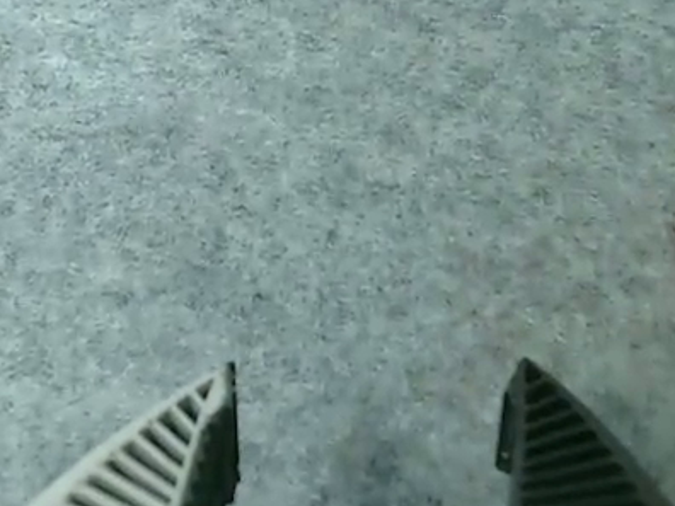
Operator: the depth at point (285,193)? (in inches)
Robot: 6.9
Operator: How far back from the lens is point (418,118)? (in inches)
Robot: 7.3
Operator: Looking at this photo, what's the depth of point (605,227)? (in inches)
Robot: 6.8
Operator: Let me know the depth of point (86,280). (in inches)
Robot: 6.5
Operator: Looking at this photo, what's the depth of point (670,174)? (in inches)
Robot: 7.1
